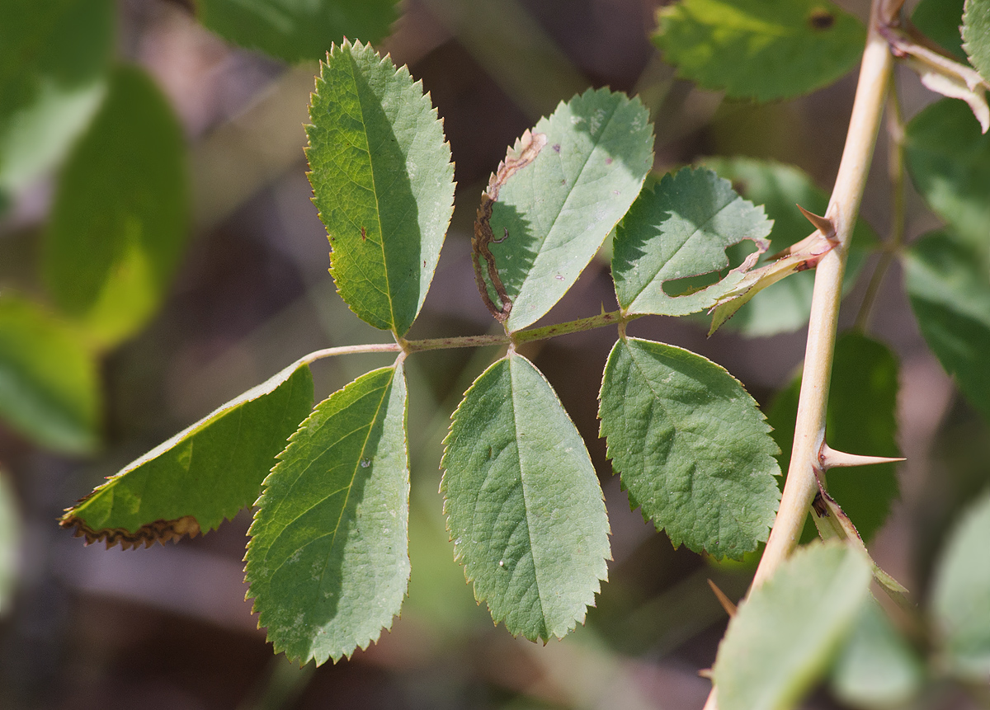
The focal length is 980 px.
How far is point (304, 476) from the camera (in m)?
0.076
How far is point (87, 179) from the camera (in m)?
0.127
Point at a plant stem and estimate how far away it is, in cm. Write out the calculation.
Position in the image: (476, 340)
Endpoints: (298, 361), (637, 317)
Size in the image = √((637 − 298)² + (361 − 317)²) = 342 px
Real size ≈ 2.8 cm
Distance = focal length × real size ÷ size in the image = 980 × 2.8 ÷ 342 = 8.0 cm
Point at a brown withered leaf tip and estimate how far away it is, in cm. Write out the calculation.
Position in the image: (135, 536)
Endpoints: (61, 526), (199, 531)
Size in the image = √((199 − 61)² + (531 − 526)²) = 138 px
Real size ≈ 1.1 cm
Distance = focal length × real size ÷ size in the image = 980 × 1.1 ÷ 138 = 7.8 cm
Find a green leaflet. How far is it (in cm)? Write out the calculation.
Position in the image: (337, 524)
Endpoints: (304, 660), (375, 370)
Size in the image = √((375 − 304)² + (660 − 370)²) = 299 px
Real size ≈ 2.3 cm
Distance = focal length × real size ÷ size in the image = 980 × 2.3 ÷ 299 = 7.5 cm
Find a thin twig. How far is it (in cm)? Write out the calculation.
Position in the image: (895, 207)
Endpoints: (863, 331), (895, 84)
Size in the image = √((895 − 863)² + (331 − 84)²) = 249 px
Real size ≈ 2.4 cm
Distance = focal length × real size ÷ size in the image = 980 × 2.4 ÷ 249 = 9.4 cm
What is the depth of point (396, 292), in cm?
8.0
